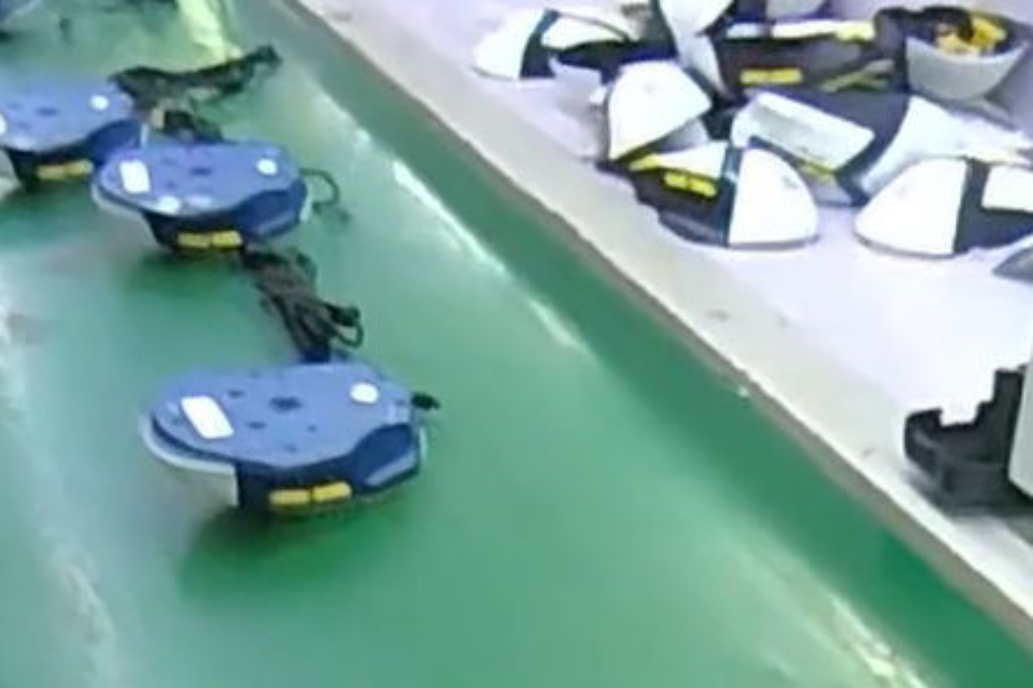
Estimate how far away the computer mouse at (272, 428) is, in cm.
69.1
